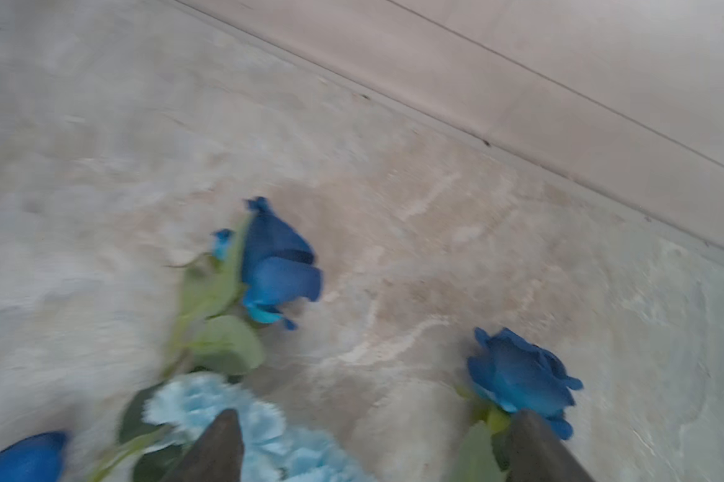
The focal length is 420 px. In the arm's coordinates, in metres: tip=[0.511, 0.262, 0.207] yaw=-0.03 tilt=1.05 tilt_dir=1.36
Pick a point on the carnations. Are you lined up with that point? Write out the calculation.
Carnations: pixel (260, 432)
Where the gripper would land, going straight down: (293, 443)
Offset right in the picture ≈ -0.018 m
Offset up in the picture ≈ 0.004 m
Picture right, in the arm's axes = (cos(yaw), sin(yaw)) = (cos(-0.03), sin(-0.03)) = (1.000, -0.030)
Picture up, in the arm's axes = (-sin(yaw), cos(yaw)) = (0.030, 1.000)
Move = offset right × picture right + offset up × picture up = -0.018 × (1.000, -0.030) + 0.004 × (0.030, 1.000) = (-0.018, 0.005) m
Target = tip + move = (0.511, 0.262) + (-0.018, 0.005) = (0.493, 0.267) m
Distance to move = √((-0.018)² + 0.005²) = 0.019 m
Lined up (within 0.02 m)? 0.019 < 0.02, so yes
